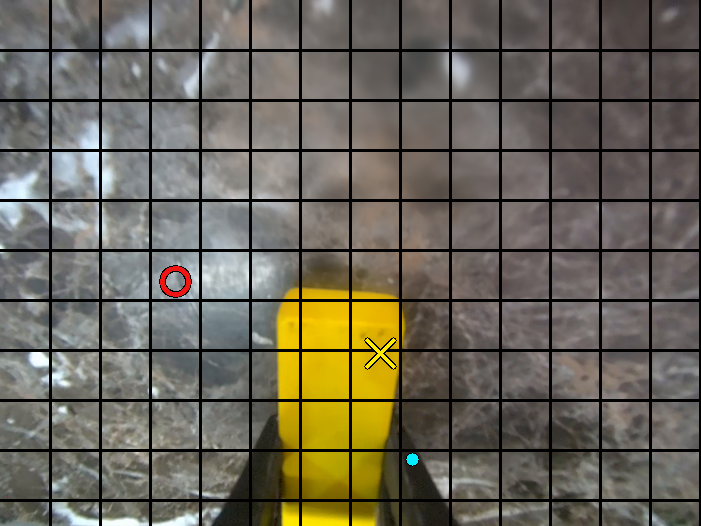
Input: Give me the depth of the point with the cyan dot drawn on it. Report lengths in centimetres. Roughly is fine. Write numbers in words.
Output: seven centimetres
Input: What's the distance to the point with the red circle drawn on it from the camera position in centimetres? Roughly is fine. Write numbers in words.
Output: eight centimetres
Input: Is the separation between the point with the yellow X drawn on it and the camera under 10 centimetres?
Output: yep
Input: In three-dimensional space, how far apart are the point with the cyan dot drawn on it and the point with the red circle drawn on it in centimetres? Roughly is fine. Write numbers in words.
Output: eight centimetres
